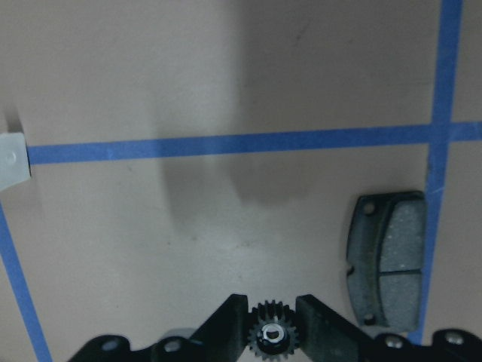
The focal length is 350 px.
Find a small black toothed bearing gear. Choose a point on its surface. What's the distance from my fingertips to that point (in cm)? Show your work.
Where the fingertips would meet: pixel (270, 307), depth: about 16.0 cm
Small black toothed bearing gear: pixel (273, 335), depth: about 13.8 cm
Forward = object depth - fingertip depth = 13.8 - 16.0 = -2.2 cm
Right of the fingertips: about 0.0 cm
Down from the fingertips: about 0.3 cm
Total distance = sqrt(forward^2 + right^2 + down^2) = sqrt((-2.2)^2 + 0.0^2 + 0.3^2) = 2.2 cm
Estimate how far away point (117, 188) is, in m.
0.187
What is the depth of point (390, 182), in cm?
18.7
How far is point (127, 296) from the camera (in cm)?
21.1
